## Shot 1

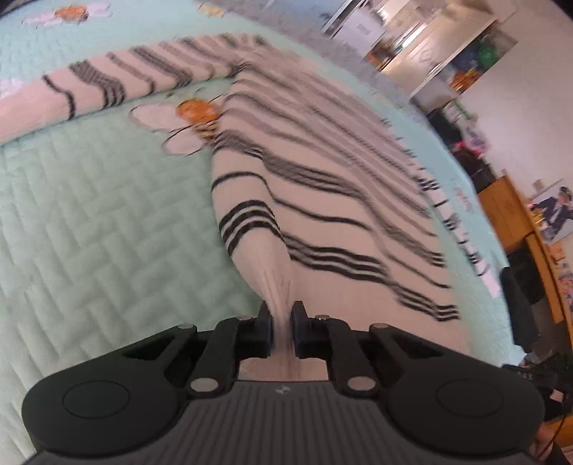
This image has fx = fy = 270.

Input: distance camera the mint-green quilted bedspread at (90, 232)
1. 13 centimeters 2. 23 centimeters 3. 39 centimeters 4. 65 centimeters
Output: 1
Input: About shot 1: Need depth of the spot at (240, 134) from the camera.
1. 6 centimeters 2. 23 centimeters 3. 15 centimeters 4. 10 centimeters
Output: 2
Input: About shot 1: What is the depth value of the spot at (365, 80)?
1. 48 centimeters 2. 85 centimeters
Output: 2
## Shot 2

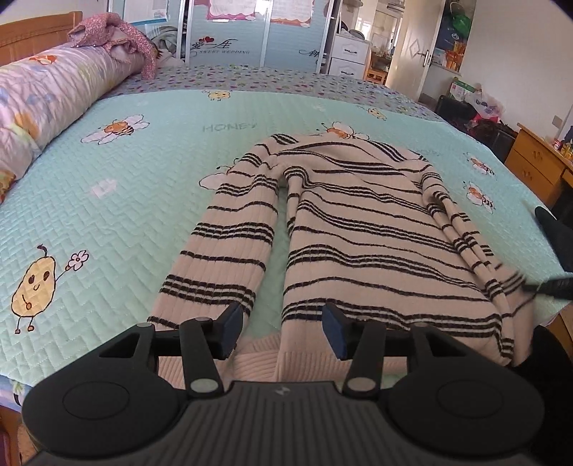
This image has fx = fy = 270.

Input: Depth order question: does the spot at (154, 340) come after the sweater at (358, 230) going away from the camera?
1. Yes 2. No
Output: 2
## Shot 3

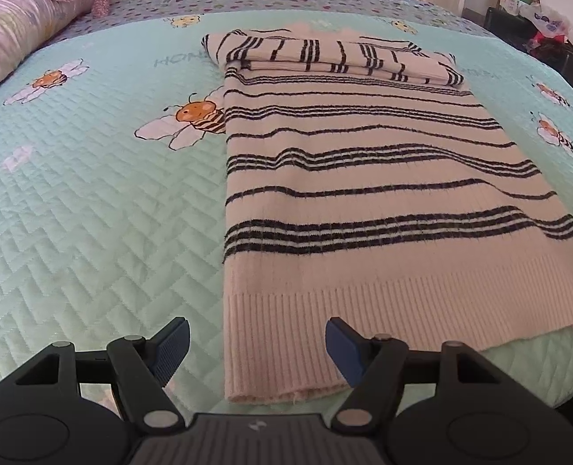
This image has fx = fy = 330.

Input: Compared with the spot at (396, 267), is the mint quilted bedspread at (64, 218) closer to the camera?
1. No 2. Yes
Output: 1
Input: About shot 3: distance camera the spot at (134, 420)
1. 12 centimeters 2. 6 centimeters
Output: 2
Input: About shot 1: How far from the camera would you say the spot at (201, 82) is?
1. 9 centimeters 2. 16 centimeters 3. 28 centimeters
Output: 3
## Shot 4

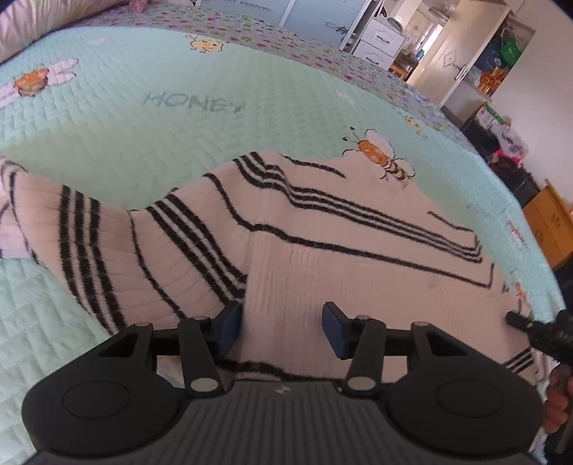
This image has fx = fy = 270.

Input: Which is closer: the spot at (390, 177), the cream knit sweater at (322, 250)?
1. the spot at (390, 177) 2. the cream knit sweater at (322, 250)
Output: 2
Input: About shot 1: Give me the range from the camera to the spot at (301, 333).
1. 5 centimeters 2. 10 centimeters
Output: 2
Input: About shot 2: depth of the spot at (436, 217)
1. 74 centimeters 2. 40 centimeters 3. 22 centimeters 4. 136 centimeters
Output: 2
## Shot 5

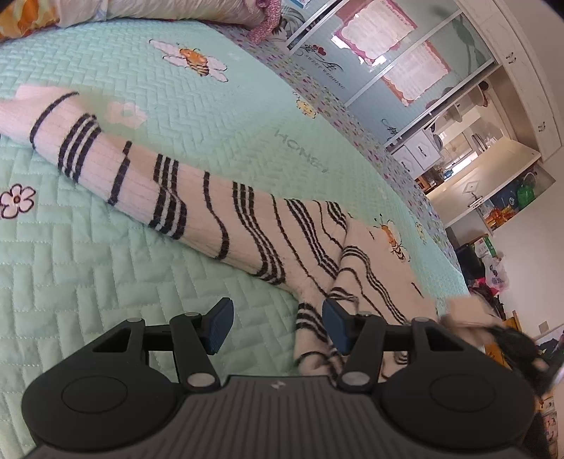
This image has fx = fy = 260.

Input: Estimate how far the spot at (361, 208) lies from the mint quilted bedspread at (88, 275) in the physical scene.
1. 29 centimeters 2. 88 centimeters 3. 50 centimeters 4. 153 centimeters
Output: 3
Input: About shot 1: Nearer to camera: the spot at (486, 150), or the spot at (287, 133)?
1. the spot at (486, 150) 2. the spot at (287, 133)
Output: 2
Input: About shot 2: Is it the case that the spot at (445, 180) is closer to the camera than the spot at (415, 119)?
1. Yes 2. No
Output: 1
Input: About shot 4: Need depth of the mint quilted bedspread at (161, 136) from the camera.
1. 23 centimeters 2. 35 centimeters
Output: 1
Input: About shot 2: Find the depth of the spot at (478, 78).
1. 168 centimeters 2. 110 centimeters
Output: 1
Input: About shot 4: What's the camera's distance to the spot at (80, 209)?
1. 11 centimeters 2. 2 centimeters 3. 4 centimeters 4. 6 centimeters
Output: 1
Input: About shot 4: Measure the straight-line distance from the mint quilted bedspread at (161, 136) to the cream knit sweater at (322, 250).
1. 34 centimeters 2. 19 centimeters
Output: 2
